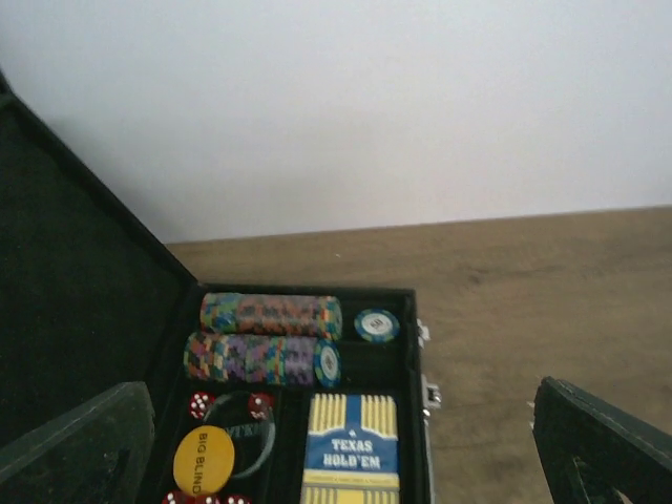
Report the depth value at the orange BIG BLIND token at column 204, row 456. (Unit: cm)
29.7 cm
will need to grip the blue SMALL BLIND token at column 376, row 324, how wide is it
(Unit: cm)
3.9 cm
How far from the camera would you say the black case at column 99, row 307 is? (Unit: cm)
29.9 cm
